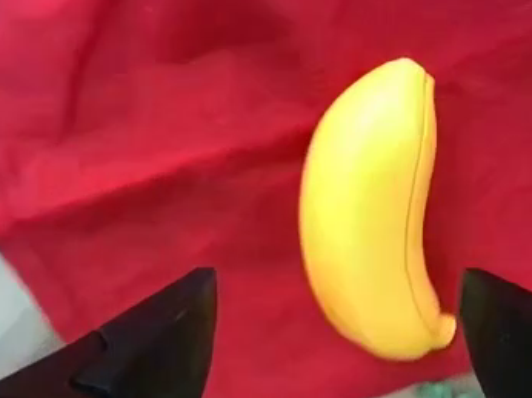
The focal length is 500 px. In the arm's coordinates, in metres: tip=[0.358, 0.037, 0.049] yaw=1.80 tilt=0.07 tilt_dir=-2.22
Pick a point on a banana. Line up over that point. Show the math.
Banana: at (372, 143)
Going straight down, the gripper lands at: (344, 245)
Error right in the picture ≈ 0.008 m
Error up in the picture ≈ 0.028 m
Picture right, in the arm's axes = (cos(yaw), sin(yaw)) = (cos(1.80), sin(1.80)) = (-0.227, 0.974)
Picture up, in the arm's axes = (-sin(yaw), cos(yaw)) = (-0.974, -0.227)
Move = error right · picture right + error up · picture up = 0.008 · (-0.227, 0.974) + 0.028 · (-0.974, -0.227) = (-0.029, 0.001) m
Target = tip + move = (0.358, 0.037) + (-0.029, 0.001) = (0.329, 0.038) m
Length of the move = √((-0.029)² + 0.001²) = 0.029 m
Already lined up (within 0.02 m)? 0.029 ≥ 0.02, so no
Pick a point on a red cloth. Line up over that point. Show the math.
Red cloth: at (126, 59)
Going straight down, the gripper lands at: (344, 245)
Error right in the picture ≈ -0.067 m
Error up in the picture ≈ 0.049 m
Picture right, in the arm's axes = (cos(yaw), sin(yaw)) = (cos(1.80), sin(1.80)) = (-0.227, 0.974)
Picture up, in the arm's axes = (-sin(yaw), cos(yaw)) = (-0.974, -0.227)
Move = error right · picture right + error up · picture up = -0.067 · (-0.227, 0.974) + 0.049 · (-0.974, -0.227) = (-0.033, -0.076) m
Target = tip + move = (0.358, 0.037) + (-0.033, -0.076) = (0.325, -0.039) m
Length of the move = √((-0.033)² + (-0.076)²) = 0.083 m
Already lined up (within 0.02 m)? 0.083 ≥ 0.02, so no
